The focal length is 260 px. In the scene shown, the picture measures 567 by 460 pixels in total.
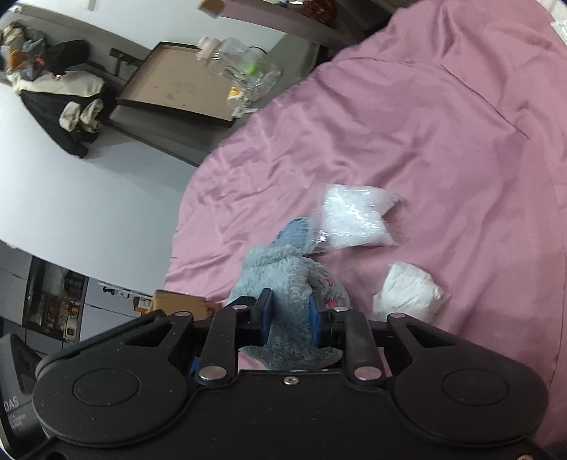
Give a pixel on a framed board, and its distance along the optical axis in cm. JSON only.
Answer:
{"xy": [174, 81], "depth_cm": 73.1}

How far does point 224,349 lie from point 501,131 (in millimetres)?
220

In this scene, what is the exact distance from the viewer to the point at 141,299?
1.770 metres

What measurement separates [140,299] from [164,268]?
564 mm

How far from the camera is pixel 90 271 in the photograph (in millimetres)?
1174

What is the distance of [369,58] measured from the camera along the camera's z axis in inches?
10.43

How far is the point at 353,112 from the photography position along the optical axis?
268 millimetres

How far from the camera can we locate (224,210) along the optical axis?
0.461 metres

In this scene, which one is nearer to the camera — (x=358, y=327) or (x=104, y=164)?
(x=358, y=327)

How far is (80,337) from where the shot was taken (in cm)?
182.9

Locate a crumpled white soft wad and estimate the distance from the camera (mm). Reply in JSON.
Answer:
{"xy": [411, 290], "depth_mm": 150}

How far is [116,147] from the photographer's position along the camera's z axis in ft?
4.385

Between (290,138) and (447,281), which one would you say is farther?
(290,138)

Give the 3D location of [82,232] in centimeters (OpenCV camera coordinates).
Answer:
(-118.6, -0.7, 116.5)

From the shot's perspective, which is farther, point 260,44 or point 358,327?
point 260,44

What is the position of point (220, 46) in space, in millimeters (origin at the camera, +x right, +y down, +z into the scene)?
(-169, -452, 505)

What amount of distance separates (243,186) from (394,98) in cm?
27.6

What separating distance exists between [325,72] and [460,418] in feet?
1.290

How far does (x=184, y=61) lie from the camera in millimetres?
764
